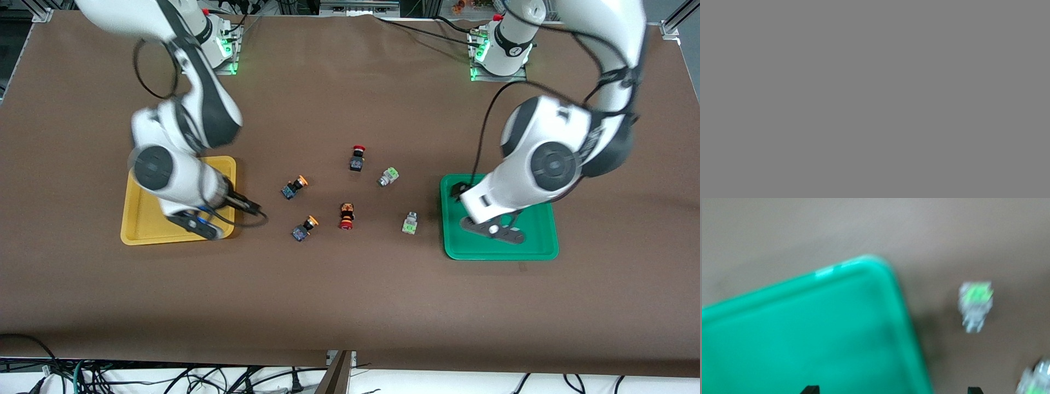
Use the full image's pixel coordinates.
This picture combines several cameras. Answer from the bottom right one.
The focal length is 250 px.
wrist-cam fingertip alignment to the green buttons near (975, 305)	10.0 cm right, 3.5 cm up
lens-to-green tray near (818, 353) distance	37.1 cm
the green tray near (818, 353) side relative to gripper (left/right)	left
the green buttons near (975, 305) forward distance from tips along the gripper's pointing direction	18.5 cm
